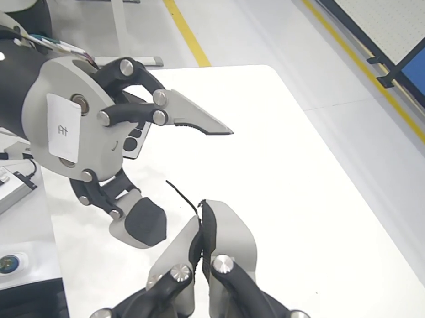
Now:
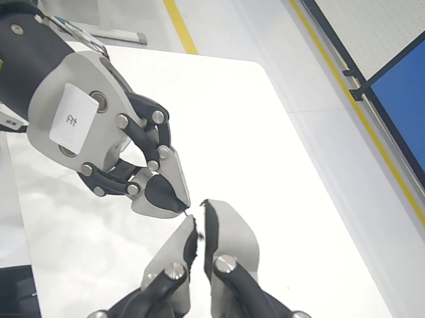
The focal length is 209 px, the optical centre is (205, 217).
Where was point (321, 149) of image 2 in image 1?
[350, 143]
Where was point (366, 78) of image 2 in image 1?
[395, 62]
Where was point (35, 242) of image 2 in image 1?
[65, 254]
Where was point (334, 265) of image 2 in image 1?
[369, 265]
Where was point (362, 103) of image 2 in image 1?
[393, 90]
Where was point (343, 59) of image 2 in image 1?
[366, 46]
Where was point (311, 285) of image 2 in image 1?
[343, 288]
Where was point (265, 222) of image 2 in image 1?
[285, 224]
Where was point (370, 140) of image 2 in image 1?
[407, 127]
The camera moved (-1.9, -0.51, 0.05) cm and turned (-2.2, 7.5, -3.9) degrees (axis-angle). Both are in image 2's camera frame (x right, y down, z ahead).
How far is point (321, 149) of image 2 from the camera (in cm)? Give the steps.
Match in image 1: (350, 143)
Lens distortion: small
Corrected for the turn = (350, 143) rotated by (2.2, -7.5, 3.9) degrees = (319, 149)
Disparity in x = 319 - 321 = -2 px, too small to triangulate
Depth ~ 155.4 cm
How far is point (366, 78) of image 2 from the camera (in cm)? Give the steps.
Match in image 1: (395, 62)
Lens distortion: small
Corrected for the turn = (395, 62) rotated by (2.2, -7.5, 3.9) degrees = (363, 78)
Disparity in x = 363 - 366 = -3 px, too small to triangulate
Depth ~ 189.1 cm
